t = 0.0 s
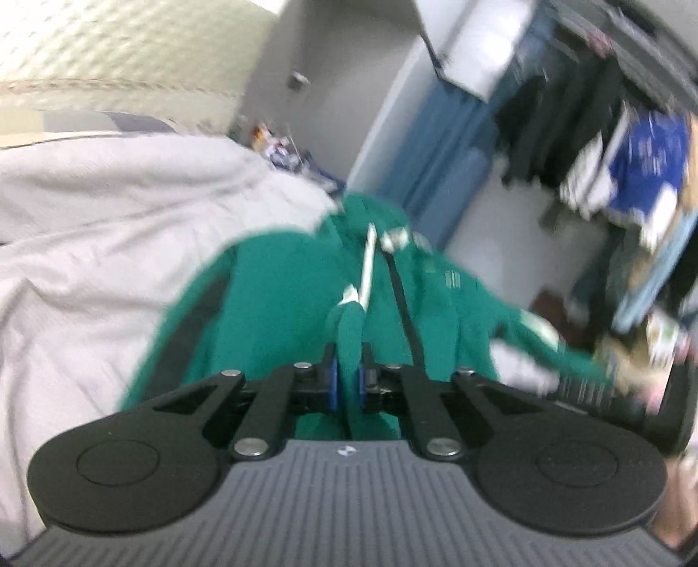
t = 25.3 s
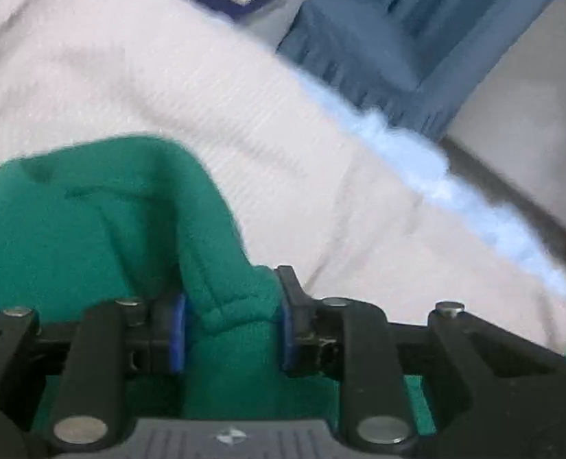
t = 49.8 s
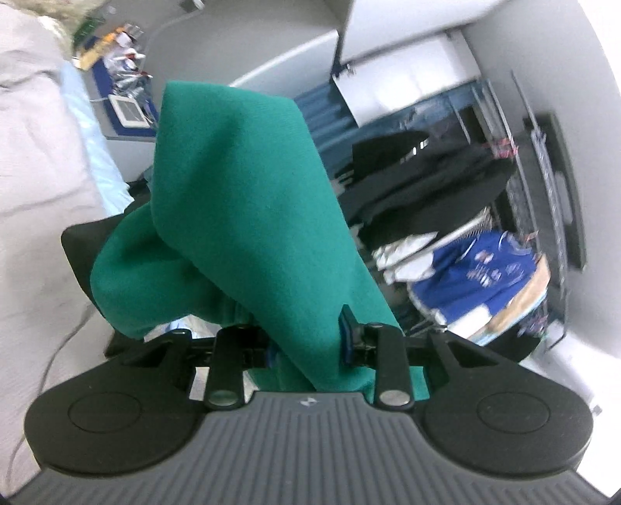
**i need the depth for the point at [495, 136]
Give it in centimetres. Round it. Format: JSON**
{"estimate_cm": 158}

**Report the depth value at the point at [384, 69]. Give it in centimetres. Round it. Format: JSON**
{"estimate_cm": 149}

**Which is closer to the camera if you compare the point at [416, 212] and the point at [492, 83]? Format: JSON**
{"estimate": "point at [416, 212]"}

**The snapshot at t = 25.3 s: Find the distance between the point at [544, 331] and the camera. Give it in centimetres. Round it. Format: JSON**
{"estimate_cm": 31}

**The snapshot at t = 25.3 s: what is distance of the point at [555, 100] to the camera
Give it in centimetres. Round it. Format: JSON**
{"estimate_cm": 160}

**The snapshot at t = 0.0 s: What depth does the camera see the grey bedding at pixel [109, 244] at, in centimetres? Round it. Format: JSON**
{"estimate_cm": 35}

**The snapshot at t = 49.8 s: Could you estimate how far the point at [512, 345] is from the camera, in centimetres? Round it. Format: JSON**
{"estimate_cm": 117}

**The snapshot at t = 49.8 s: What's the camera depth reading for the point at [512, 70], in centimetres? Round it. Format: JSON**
{"estimate_cm": 117}

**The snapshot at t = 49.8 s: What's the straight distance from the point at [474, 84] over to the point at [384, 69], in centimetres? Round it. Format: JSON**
{"estimate_cm": 64}

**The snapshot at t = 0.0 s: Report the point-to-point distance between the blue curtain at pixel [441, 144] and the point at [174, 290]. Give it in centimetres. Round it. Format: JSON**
{"estimate_cm": 207}

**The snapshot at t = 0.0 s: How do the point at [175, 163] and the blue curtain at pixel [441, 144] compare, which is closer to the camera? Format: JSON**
{"estimate": "point at [175, 163]"}

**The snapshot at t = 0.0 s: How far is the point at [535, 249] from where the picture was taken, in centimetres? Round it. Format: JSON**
{"estimate_cm": 209}

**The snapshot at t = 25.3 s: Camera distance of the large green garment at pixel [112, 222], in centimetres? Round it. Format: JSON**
{"estimate_cm": 16}

